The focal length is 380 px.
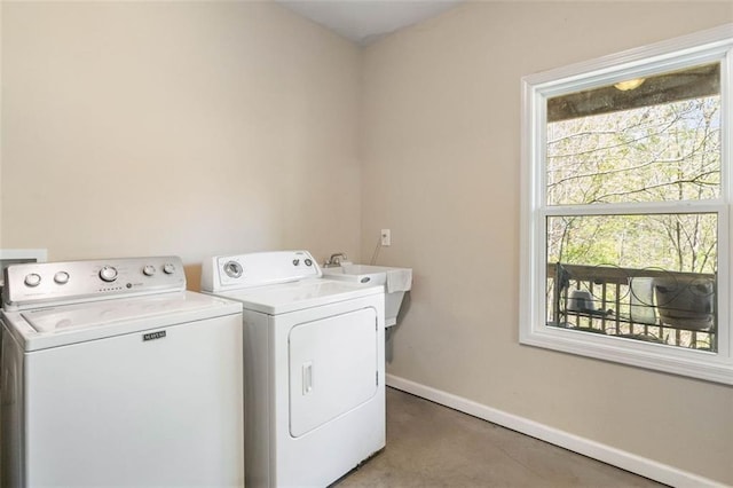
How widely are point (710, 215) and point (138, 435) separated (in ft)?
7.92

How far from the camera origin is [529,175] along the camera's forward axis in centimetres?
210

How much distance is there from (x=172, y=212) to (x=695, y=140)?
8.31ft

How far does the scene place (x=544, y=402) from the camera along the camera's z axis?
209cm

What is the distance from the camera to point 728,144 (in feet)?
5.30

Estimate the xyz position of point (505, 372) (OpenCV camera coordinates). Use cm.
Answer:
(82, 76, 224)

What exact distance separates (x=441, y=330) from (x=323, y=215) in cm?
114

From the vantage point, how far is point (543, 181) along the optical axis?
2.13 m

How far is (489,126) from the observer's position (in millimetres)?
2256

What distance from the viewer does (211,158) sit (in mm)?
2113

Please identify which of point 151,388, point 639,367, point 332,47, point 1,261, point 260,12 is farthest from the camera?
point 332,47

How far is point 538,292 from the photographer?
2.14 metres

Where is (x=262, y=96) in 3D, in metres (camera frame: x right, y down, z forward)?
(-0.64, -0.91, 2.35)

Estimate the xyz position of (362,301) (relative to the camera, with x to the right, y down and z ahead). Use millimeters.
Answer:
(-19, 279, 1828)

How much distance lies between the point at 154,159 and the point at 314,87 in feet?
3.98

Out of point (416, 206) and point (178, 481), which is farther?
point (416, 206)

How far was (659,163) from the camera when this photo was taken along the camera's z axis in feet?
5.93

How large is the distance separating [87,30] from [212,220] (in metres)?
1.01

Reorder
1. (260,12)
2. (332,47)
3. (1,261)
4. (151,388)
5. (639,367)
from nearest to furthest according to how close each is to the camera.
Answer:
(151,388)
(1,261)
(639,367)
(260,12)
(332,47)

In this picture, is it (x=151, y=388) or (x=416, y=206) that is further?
(x=416, y=206)

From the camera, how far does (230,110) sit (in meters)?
2.19

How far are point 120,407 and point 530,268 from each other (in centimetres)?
196

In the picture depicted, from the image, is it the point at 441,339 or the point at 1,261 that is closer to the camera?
the point at 1,261
